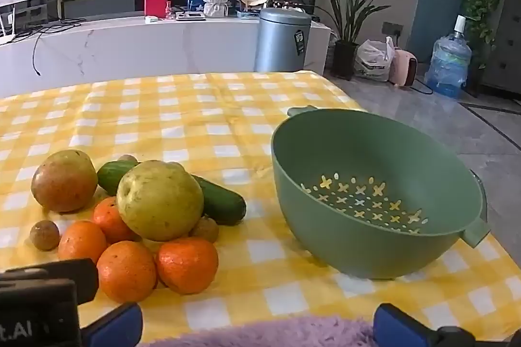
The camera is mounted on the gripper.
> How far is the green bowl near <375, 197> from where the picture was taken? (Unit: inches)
15.1 in
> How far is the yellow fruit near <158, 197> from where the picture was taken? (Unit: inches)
9.6 in
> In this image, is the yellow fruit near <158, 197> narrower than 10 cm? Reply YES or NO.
YES
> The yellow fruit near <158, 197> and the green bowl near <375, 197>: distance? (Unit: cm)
24.1 cm
